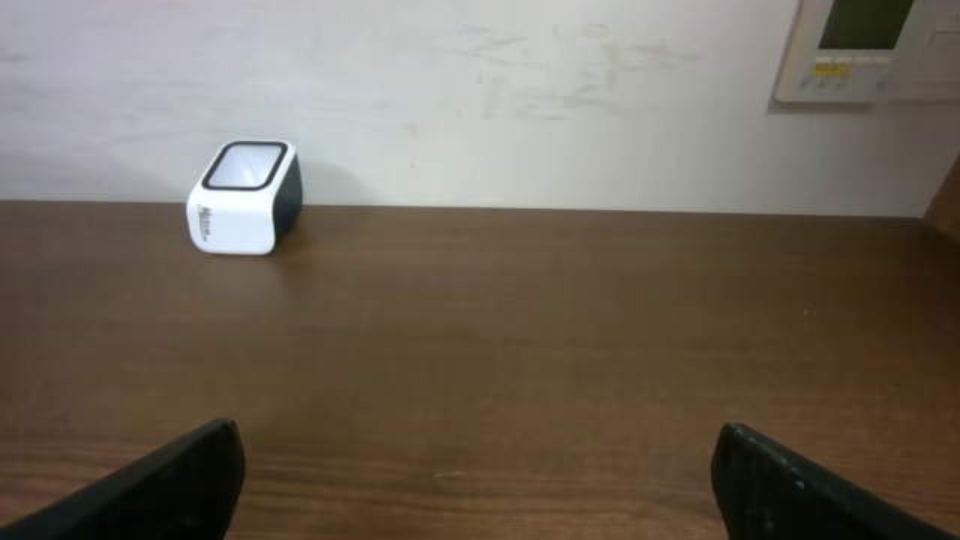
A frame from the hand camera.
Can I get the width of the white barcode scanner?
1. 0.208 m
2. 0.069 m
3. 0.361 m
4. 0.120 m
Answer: 4
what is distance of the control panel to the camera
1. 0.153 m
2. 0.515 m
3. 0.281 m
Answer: 2
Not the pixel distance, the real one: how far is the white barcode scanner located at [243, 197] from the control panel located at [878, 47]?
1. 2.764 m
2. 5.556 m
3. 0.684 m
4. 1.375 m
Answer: 3
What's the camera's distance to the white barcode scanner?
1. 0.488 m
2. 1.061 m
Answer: 1
